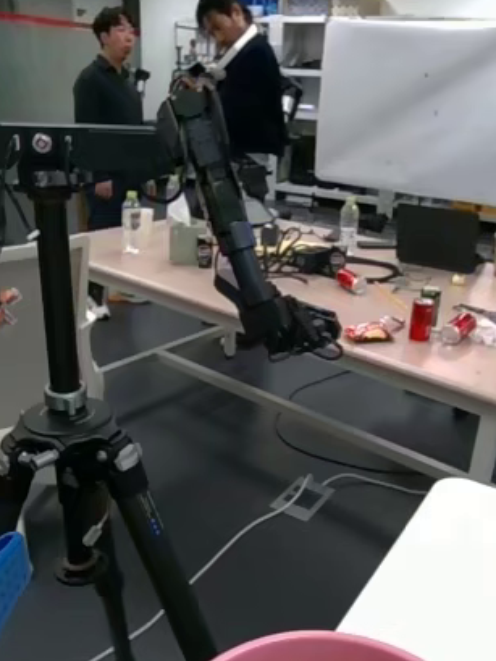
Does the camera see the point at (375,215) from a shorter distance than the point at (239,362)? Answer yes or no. no
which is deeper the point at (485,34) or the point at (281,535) point at (485,34)
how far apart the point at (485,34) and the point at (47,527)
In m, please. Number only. 5.36
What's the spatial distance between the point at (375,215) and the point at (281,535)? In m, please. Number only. 5.03
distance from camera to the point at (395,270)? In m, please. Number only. 2.15
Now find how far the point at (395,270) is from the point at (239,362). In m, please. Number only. 1.28
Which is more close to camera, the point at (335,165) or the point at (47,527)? point at (47,527)
